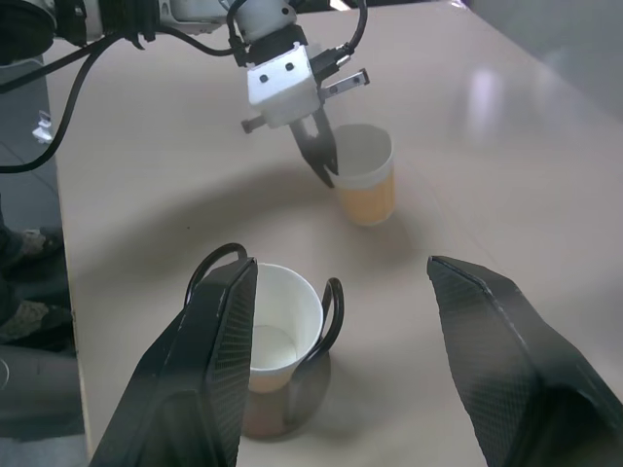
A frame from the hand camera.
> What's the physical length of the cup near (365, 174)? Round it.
10 cm
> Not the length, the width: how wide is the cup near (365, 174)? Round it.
6 cm
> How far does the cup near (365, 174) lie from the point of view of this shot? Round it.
34 cm
